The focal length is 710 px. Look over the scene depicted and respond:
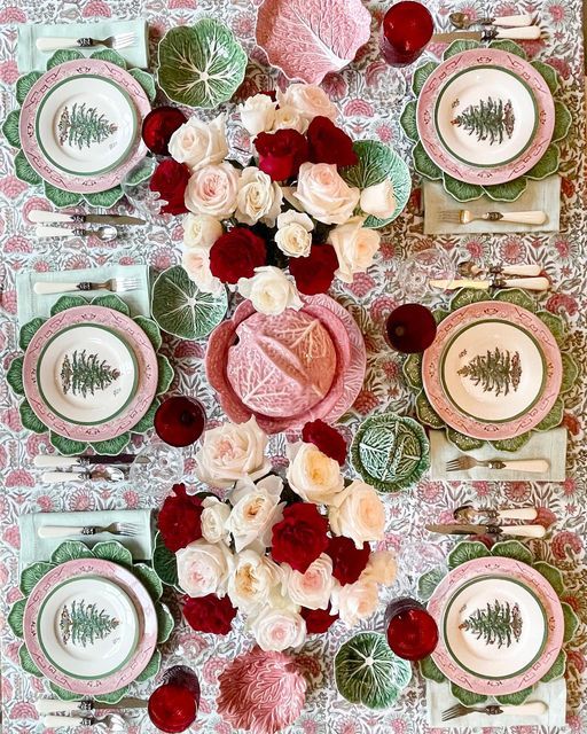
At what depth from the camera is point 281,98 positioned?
1104mm

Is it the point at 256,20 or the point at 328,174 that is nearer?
the point at 328,174

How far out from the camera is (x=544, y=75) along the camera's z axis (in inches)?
58.6

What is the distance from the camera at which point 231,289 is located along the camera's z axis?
1426 millimetres

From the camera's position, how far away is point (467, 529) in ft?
4.84

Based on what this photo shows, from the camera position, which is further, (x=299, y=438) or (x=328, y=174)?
(x=299, y=438)

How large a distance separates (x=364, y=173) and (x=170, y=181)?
527 millimetres

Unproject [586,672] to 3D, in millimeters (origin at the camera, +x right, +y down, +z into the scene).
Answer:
(618, 645, 1505)

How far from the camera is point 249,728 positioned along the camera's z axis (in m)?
1.39

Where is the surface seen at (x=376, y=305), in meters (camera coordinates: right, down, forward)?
(0.18, -0.13, 1.51)

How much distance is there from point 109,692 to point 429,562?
0.72 meters

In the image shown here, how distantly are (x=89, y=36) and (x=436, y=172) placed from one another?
0.79m

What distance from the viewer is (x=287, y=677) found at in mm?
1397

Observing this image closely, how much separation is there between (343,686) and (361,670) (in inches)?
1.9

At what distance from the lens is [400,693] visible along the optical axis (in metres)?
1.48

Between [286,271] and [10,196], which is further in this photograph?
[10,196]

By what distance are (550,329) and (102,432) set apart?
96 cm

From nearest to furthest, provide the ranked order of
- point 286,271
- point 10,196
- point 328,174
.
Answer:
point 328,174, point 286,271, point 10,196

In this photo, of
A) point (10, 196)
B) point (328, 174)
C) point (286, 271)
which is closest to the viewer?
point (328, 174)

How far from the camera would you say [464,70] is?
1.48 m

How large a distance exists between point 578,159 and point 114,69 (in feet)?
3.27

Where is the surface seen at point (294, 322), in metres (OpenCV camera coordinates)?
(0.00, -0.08, 1.34)

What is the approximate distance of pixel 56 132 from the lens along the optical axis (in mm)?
1516
